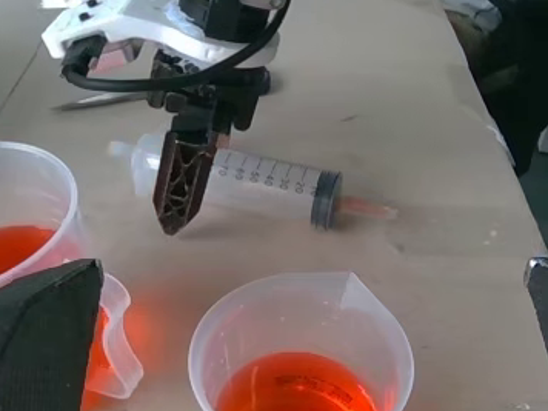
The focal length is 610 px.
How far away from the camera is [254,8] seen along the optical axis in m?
0.29

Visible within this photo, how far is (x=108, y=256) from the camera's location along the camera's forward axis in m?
0.33

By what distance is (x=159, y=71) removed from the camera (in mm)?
308

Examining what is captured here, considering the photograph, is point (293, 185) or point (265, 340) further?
point (293, 185)

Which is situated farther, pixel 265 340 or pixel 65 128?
pixel 65 128

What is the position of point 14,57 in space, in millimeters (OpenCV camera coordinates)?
(-214, -122, 507)

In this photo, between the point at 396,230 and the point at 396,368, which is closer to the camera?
the point at 396,368

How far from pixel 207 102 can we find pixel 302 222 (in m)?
0.09

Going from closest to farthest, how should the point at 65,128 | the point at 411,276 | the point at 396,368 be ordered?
the point at 396,368
the point at 411,276
the point at 65,128

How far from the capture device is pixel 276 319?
0.26 metres

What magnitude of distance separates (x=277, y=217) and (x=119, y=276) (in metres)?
0.10

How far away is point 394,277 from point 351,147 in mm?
115

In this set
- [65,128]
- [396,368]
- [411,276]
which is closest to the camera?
[396,368]

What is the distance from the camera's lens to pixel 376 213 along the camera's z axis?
1.194ft

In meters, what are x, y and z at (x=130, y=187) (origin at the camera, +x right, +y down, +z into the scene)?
(-0.088, -0.011, 0.377)

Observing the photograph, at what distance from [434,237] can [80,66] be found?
0.21m

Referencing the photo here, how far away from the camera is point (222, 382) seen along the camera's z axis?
247mm

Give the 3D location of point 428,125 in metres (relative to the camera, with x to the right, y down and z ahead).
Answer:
(0.109, -0.056, 0.437)

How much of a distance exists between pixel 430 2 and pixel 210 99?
361 millimetres

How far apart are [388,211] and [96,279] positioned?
0.29 m

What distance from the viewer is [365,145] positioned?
413mm

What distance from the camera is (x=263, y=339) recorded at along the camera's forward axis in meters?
0.26

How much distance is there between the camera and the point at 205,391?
230 mm
